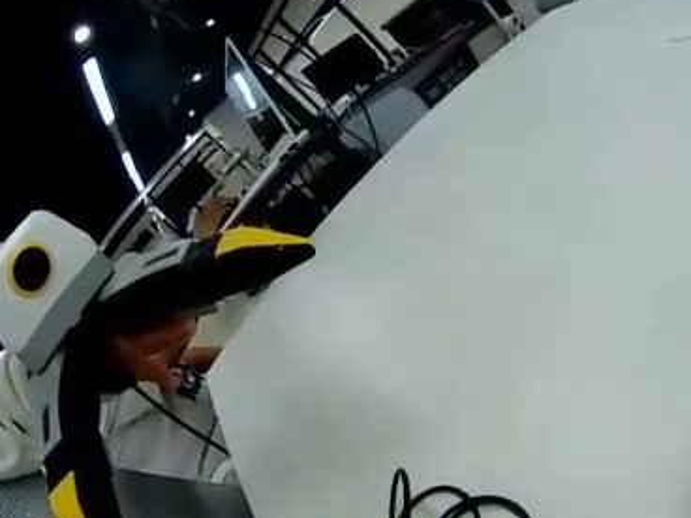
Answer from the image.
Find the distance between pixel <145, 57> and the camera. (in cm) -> ~323.2 centimeters
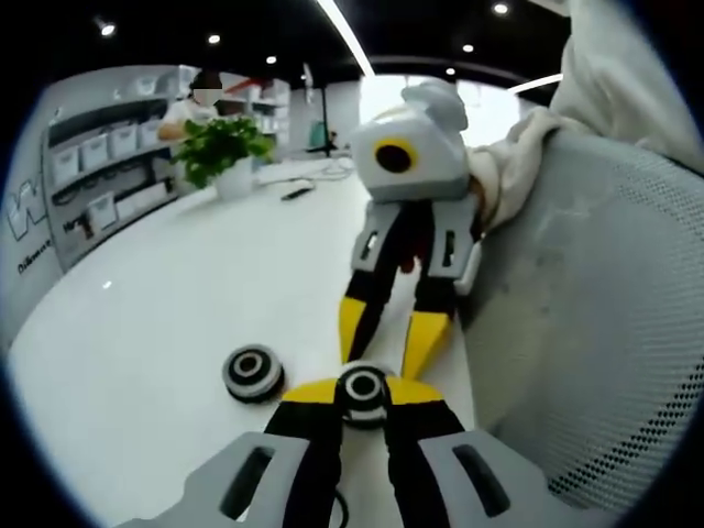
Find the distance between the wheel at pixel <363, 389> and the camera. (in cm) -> ~12.1 centimeters
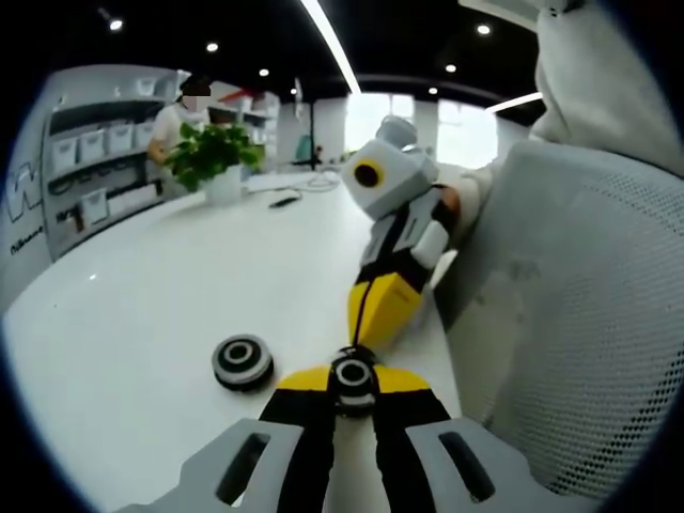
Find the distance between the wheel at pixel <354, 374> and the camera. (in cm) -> ~12.5 centimeters
